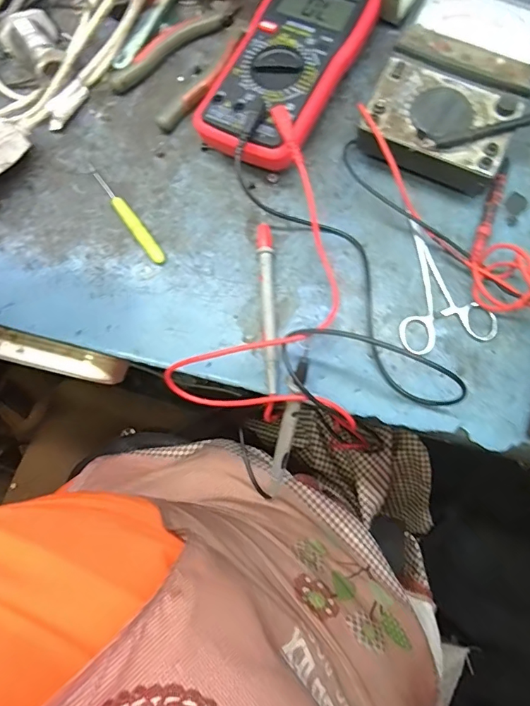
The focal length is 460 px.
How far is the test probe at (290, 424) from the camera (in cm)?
33.3
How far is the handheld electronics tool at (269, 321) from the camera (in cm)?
34.1
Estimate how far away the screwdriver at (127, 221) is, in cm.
37.1
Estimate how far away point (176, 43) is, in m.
0.406
